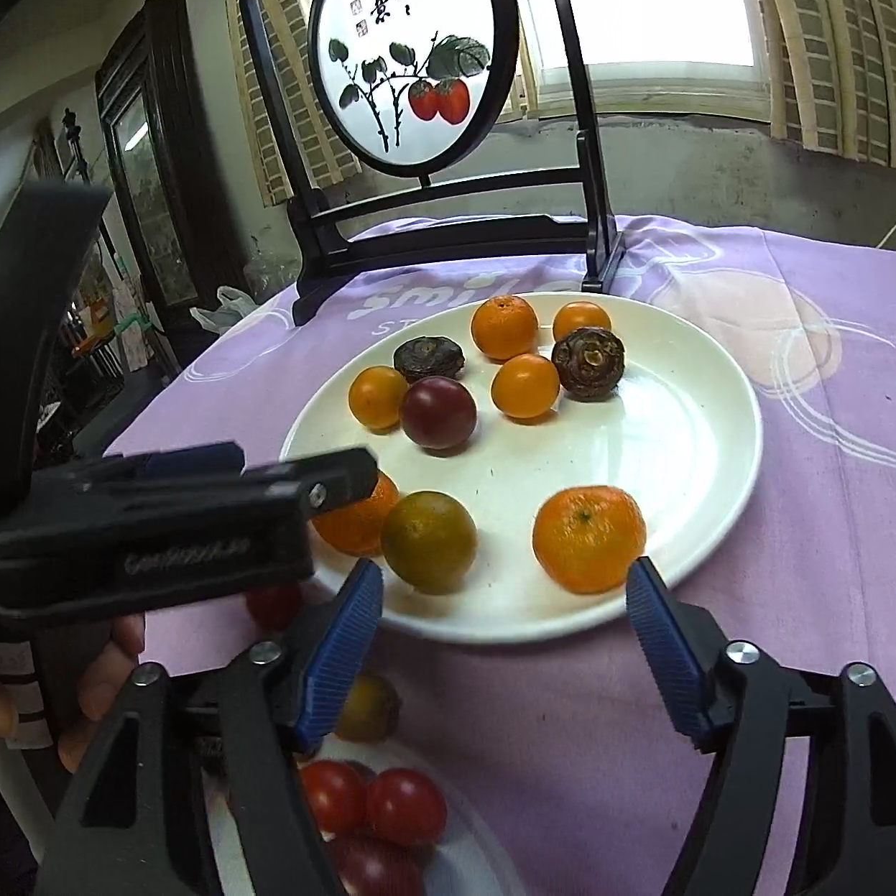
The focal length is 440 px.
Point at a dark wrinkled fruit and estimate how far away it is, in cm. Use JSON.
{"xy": [589, 356], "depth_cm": 24.3}
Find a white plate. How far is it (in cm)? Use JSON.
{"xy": [677, 437], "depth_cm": 21.9}
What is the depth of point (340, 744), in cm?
14.1
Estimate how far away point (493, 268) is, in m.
0.437
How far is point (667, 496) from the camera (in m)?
0.194
